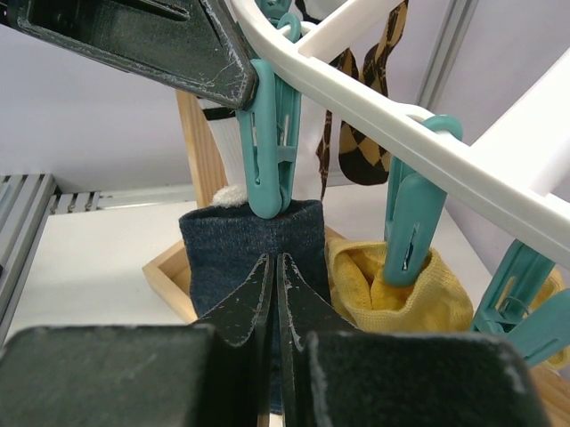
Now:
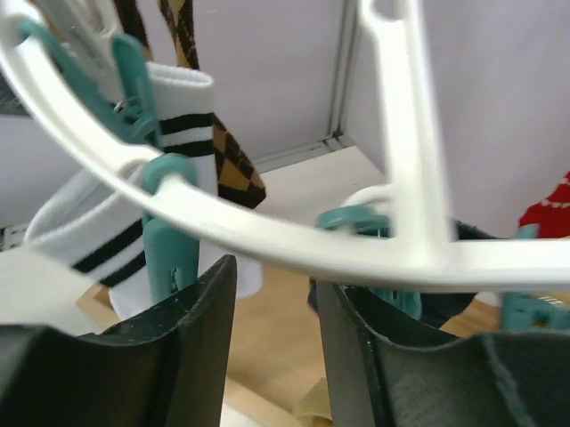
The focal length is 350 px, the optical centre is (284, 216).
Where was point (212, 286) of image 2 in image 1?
on the gripper
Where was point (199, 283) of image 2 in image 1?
on the gripper
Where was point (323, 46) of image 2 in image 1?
[410, 78]
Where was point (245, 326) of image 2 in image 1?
hidden
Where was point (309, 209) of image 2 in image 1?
[366, 230]
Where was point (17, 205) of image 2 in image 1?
[108, 174]
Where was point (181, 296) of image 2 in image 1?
on the gripper
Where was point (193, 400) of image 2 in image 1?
on the gripper
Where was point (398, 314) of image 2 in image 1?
on the gripper
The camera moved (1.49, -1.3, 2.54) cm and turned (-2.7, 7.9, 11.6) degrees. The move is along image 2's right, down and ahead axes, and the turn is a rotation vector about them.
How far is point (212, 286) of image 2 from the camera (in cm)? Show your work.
In image 1: it moves with the camera, so can't triangulate
Depth ≈ 10.6 cm
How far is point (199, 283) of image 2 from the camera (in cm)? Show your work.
In image 1: it moves with the camera, so can't triangulate
Depth ≈ 10.8 cm
